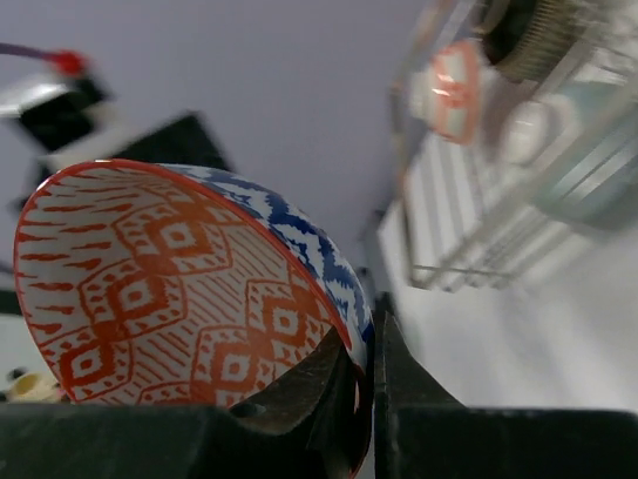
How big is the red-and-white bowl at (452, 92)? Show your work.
Physical size ≈ 9.5 cm
Edge pixels: (440, 136), (455, 43)
Size in the image = √((455 - 440)² + (136 - 43)²) = 94 px
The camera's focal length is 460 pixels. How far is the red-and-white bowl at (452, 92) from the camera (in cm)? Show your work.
Depth = focal length × physical size / size in the image = 460 × 9.5 / 94 = 46.5 cm
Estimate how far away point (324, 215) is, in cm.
85.7
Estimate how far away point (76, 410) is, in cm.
3.5
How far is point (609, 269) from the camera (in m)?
0.363
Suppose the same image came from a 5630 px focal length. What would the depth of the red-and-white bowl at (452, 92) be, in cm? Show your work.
Depth = focal length × physical size / size in the image = 5630 × 9.5 / 94 = 569.0 cm
